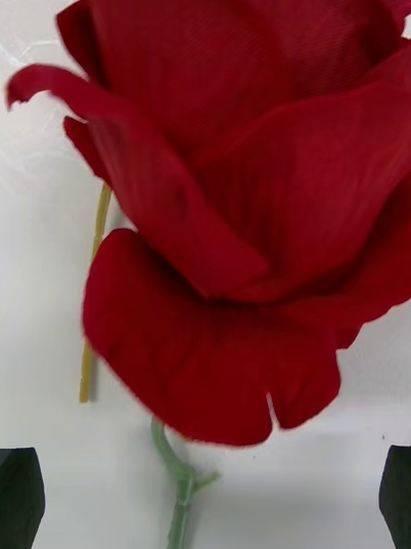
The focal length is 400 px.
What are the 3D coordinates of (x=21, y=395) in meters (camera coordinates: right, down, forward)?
(-0.064, 0.042, 0.141)

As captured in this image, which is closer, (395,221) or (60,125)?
(395,221)

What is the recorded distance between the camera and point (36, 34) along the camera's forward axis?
0.112m

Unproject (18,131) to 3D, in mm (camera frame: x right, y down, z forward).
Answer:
(-57, -43, 119)

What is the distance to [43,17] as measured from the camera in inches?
4.35

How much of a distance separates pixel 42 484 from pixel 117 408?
38mm

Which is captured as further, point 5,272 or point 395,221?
point 5,272

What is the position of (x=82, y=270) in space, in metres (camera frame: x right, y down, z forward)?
(-0.039, -0.001, 0.126)

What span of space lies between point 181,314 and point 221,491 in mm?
91

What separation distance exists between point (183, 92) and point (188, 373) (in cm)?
4.0

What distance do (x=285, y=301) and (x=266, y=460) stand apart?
3.17 inches

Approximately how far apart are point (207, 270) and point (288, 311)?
1.5 centimetres

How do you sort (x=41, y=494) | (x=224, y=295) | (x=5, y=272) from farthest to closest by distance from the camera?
(x=5, y=272) → (x=41, y=494) → (x=224, y=295)

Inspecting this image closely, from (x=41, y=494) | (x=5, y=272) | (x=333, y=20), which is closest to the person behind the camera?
(x=333, y=20)

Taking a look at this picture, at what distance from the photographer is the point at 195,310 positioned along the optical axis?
7.2cm

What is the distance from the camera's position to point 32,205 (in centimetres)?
12.4

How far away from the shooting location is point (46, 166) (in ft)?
0.394

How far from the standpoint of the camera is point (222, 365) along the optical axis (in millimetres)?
64

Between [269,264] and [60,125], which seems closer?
[269,264]

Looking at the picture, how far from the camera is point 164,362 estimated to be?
61mm

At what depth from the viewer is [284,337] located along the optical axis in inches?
2.67

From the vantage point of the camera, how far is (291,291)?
0.066m
